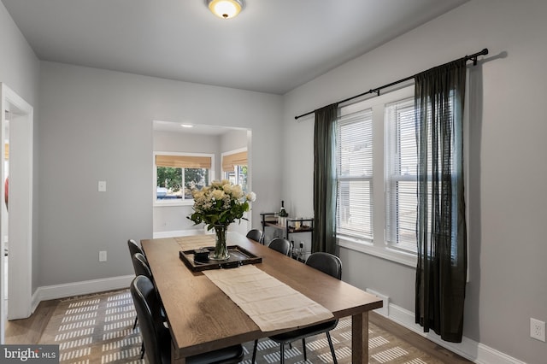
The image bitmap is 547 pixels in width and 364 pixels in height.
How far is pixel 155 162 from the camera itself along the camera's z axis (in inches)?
285

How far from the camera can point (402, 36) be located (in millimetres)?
2867

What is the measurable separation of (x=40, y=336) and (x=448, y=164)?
364 cm

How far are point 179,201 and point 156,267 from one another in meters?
5.70

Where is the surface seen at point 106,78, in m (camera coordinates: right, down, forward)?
(-2.05, -1.27, 3.80)

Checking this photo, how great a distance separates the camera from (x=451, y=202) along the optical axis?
2334mm

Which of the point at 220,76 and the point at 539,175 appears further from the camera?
the point at 220,76

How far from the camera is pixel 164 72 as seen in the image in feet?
12.6

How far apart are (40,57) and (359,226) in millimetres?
3977

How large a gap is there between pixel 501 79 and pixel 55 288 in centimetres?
469

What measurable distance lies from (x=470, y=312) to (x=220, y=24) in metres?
3.04

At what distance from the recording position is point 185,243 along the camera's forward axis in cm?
291

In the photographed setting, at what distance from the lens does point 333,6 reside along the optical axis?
2381 millimetres

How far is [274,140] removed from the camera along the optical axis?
4828 millimetres

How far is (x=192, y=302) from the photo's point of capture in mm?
1500

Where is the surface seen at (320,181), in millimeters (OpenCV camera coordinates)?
(565, -5, 3764)

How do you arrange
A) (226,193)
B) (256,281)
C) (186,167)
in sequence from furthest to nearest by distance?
1. (186,167)
2. (226,193)
3. (256,281)

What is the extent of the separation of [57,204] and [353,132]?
11.4ft

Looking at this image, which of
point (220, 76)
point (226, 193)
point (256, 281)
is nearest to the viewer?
point (256, 281)

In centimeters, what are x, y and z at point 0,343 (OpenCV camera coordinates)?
(-203, 120, 231)

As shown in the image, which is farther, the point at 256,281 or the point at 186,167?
the point at 186,167

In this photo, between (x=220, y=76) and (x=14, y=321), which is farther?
(x=220, y=76)

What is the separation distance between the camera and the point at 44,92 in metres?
3.50
